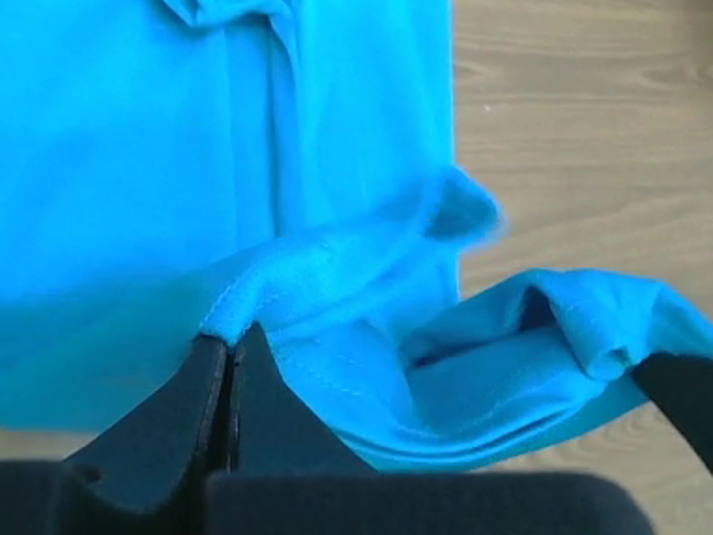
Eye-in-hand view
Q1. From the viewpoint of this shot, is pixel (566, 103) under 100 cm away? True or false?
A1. true

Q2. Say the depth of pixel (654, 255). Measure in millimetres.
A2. about 476 mm

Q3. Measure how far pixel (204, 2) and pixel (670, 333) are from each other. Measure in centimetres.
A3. about 20.9 cm

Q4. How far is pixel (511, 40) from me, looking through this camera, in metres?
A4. about 0.417 m

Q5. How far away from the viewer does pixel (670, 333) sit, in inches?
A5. about 9.9 in

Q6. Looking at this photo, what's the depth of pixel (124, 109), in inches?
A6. about 11.2 in

